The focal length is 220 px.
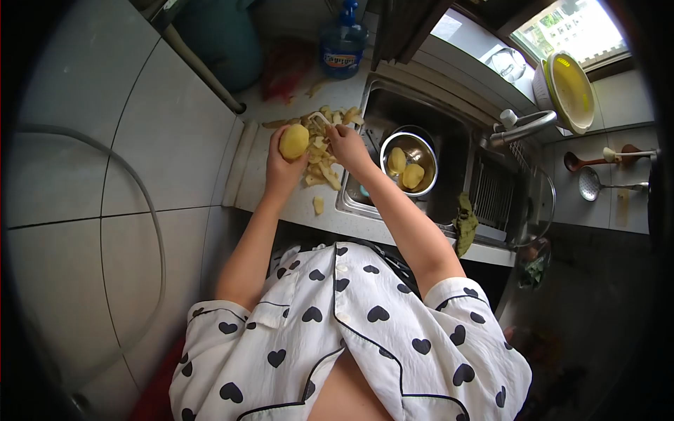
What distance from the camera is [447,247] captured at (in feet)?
0.95

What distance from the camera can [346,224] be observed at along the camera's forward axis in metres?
0.55

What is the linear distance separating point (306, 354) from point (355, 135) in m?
0.34

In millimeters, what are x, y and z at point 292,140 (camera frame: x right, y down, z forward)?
(-68, -111, 356)

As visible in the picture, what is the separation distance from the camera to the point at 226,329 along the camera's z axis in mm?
213

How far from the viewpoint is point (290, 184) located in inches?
15.20

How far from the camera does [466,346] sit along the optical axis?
152 millimetres

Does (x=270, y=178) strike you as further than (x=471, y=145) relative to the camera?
No

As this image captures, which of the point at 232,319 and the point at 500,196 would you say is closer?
the point at 232,319

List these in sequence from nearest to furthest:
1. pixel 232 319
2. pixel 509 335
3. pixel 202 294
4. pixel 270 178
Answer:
pixel 232 319 → pixel 270 178 → pixel 202 294 → pixel 509 335

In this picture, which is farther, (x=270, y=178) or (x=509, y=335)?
(x=509, y=335)

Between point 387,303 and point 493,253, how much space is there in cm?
63.5

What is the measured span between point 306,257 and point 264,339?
0.18 meters

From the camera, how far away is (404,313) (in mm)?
219

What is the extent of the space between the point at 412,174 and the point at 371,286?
0.52m

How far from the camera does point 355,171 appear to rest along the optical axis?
1.137 ft

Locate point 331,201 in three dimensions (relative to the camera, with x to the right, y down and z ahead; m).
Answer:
(-0.002, -0.007, 0.552)

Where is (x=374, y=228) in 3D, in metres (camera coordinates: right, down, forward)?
(0.112, 0.063, 0.558)

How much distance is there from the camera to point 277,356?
0.17 m

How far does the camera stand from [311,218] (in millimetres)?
550

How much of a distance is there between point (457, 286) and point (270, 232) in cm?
31.8

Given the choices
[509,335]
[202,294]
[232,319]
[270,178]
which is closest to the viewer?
[232,319]

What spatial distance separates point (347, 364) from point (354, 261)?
17.4cm
